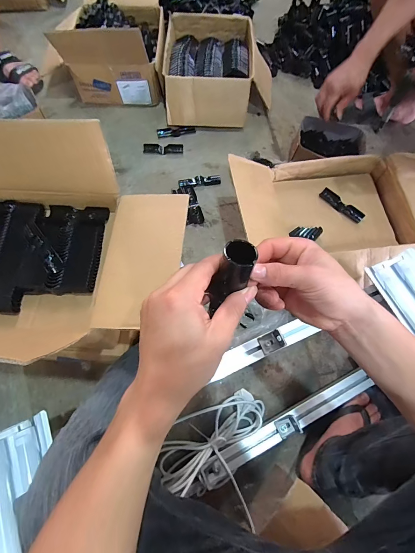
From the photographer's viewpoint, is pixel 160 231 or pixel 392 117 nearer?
pixel 160 231

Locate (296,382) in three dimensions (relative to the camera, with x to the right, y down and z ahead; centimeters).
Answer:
(21.4, 25.6, 69.0)

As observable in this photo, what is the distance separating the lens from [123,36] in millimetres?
820

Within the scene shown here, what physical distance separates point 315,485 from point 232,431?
6.99 inches

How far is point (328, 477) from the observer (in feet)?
1.70

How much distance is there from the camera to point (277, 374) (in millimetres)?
695

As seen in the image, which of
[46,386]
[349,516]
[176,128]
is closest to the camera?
[349,516]

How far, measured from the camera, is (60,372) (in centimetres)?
68.6

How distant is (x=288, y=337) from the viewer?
21.17 inches

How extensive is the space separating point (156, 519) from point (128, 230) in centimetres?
40.4

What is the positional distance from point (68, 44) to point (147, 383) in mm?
1030

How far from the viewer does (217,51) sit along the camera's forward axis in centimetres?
104.1

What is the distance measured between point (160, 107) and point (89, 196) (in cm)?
64.8

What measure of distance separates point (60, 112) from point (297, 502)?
4.148ft

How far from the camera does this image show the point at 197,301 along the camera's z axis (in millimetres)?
231

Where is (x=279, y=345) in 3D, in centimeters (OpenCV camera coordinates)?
(14.1, 13.6, 56.4)

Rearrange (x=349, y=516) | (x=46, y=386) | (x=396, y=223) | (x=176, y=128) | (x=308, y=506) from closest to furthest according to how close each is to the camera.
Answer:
(x=308, y=506) → (x=349, y=516) → (x=46, y=386) → (x=396, y=223) → (x=176, y=128)

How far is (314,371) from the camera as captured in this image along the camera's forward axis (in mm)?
698

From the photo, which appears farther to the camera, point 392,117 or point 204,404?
point 392,117

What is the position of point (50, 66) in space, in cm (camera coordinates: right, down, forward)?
(-60.1, -80.5, 109.7)

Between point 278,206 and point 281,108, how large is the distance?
576 millimetres

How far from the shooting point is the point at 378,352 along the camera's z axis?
0.926ft

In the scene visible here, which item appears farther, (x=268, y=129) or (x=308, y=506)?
(x=268, y=129)
